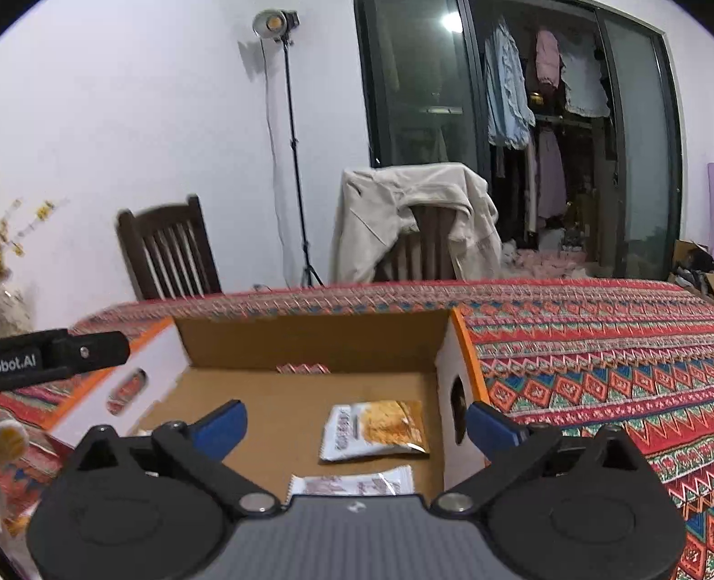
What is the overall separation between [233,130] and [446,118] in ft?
3.91

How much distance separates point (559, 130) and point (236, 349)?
140.55 inches

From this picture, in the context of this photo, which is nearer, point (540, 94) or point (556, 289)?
point (556, 289)

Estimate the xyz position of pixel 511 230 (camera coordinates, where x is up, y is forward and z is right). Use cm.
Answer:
(60.1, 299.2, 148.4)

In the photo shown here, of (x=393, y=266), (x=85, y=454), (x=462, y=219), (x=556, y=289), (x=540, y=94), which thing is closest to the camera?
(x=85, y=454)

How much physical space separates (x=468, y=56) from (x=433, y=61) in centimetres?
21.4

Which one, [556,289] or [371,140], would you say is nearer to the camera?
[556,289]

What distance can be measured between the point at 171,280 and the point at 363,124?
4.351ft

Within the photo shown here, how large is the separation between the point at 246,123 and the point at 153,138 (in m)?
0.68

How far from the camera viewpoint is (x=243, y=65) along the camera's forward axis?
1.41 metres

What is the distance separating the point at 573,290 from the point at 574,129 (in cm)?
331.5

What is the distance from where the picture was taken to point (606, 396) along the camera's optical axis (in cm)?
25.2

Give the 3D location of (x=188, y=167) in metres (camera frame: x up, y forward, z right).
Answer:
(0.458, 1.055, -0.603)

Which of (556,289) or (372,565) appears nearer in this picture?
(372,565)

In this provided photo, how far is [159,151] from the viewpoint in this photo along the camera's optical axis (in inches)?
35.20

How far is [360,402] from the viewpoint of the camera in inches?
10.95

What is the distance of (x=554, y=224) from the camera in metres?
3.13

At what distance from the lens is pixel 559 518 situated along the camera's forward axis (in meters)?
0.04

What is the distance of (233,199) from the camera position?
4.449 feet

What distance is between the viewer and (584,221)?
3.08 meters

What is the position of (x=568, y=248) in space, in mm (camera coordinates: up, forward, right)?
(511, 3157, 2306)

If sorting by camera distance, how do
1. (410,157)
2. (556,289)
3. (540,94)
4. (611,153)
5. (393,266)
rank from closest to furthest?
(556,289) < (393,266) < (410,157) < (540,94) < (611,153)

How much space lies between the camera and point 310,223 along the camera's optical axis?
178.4 cm
